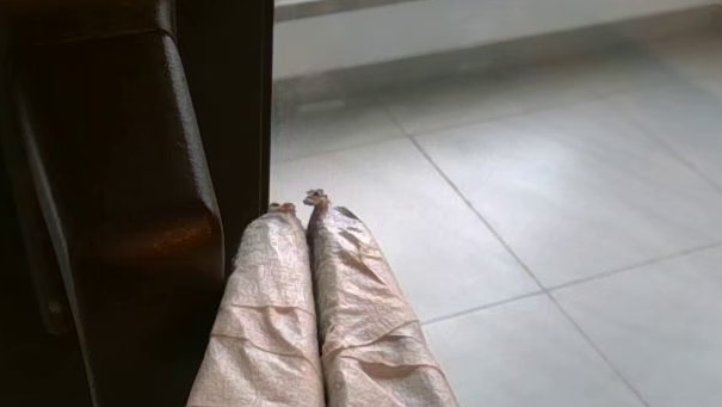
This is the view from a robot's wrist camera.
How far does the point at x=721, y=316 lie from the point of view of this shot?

The camera is 1.74 m from the point at x=721, y=316.

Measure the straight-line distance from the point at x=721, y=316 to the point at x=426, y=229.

It's about 0.63 m.

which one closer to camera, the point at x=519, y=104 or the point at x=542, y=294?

That's the point at x=542, y=294.

